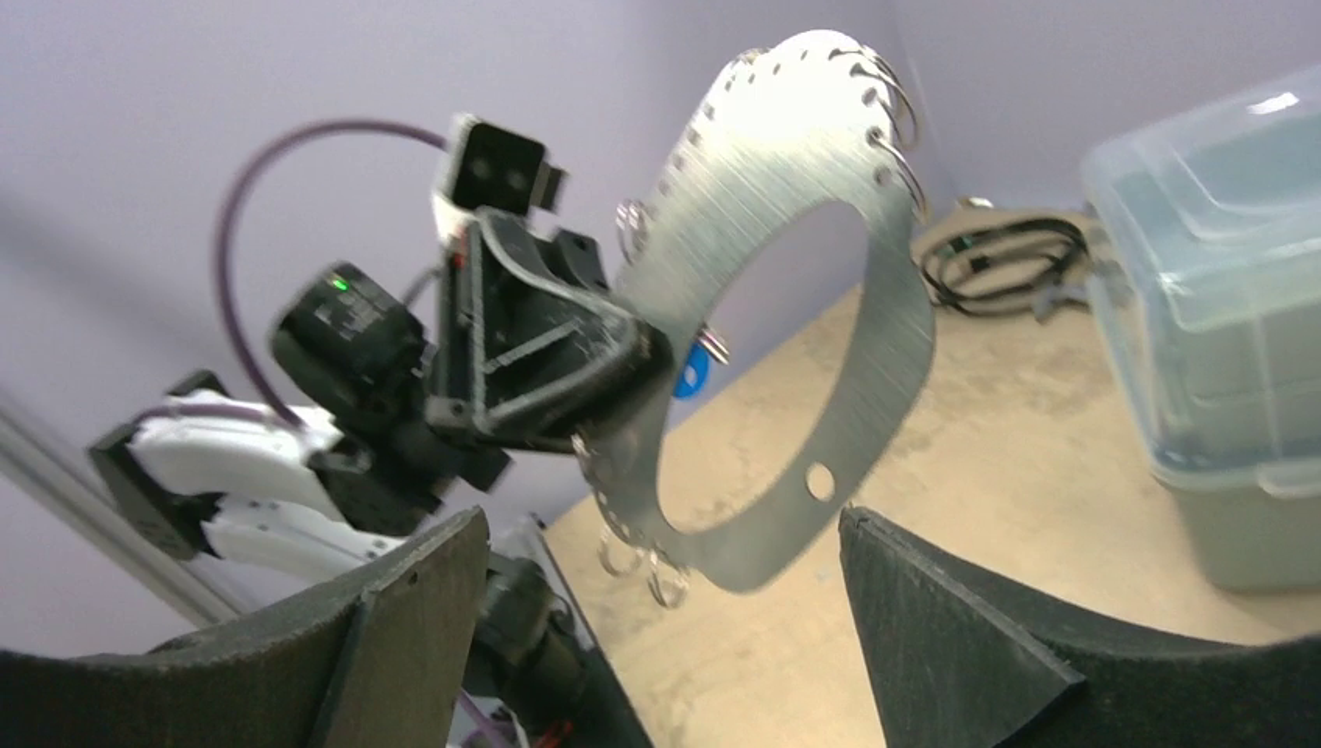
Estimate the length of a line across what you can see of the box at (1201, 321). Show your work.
Actual span ≈ 25.0 cm
Opposite edges: (1201, 108), (1201, 561)
Span in pixels = 561 - 108 = 453 px
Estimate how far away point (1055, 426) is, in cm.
53.7
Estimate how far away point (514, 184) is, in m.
0.32
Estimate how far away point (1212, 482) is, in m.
0.32
